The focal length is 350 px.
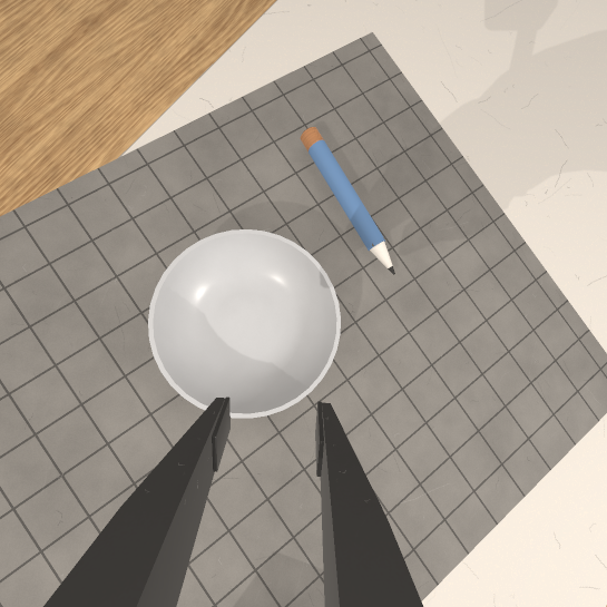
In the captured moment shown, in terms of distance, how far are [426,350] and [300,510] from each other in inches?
6.22

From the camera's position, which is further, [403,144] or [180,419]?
[403,144]

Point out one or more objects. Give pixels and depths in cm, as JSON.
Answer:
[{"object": "marker", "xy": [346, 195], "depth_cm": 28.5}, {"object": "bowl", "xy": [244, 322], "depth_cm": 26.7}]

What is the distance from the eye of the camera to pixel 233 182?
288mm

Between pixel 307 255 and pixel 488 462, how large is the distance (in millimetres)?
224

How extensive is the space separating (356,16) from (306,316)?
0.970ft

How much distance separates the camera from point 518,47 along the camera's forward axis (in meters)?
0.360

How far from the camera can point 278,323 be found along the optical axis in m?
0.271

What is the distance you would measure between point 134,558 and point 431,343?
25.9 centimetres

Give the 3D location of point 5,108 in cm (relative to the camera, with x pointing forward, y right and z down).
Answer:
(90.5, -76.6, -50.0)

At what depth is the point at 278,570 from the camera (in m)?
0.248

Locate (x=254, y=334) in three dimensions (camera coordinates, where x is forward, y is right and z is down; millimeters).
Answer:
(267, -37, 24)

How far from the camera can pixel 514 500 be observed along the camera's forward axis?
283 mm

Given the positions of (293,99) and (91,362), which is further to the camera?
(293,99)

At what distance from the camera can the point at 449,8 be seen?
35.3cm

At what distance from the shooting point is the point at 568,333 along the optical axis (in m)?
0.316

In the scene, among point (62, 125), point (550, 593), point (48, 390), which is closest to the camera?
point (48, 390)

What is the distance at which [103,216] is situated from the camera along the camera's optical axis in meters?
0.267
